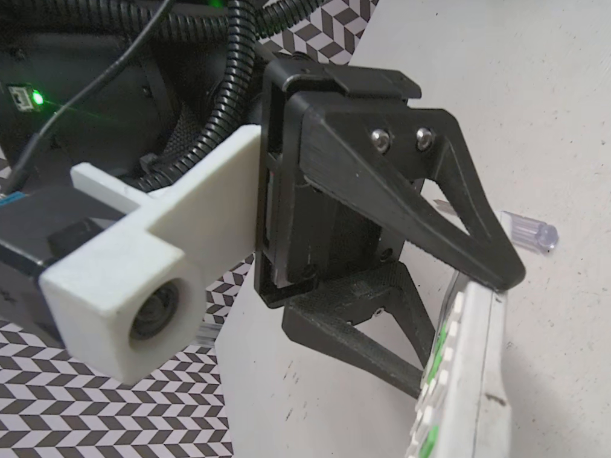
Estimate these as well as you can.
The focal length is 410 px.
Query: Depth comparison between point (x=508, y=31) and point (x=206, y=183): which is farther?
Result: point (x=508, y=31)
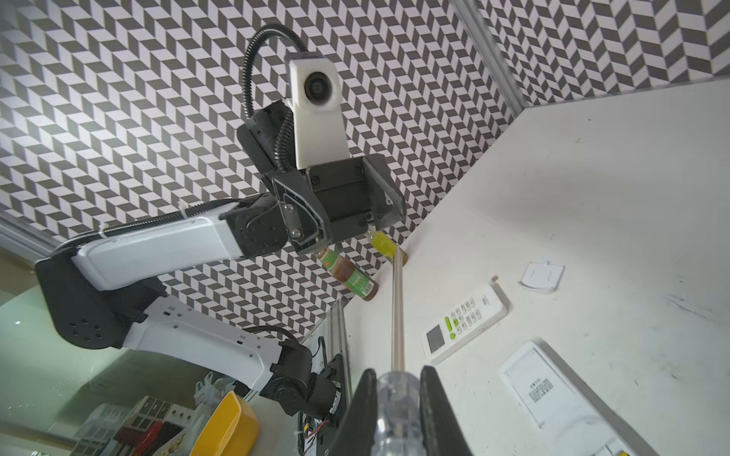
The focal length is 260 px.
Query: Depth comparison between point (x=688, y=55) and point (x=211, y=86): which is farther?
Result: point (x=211, y=86)
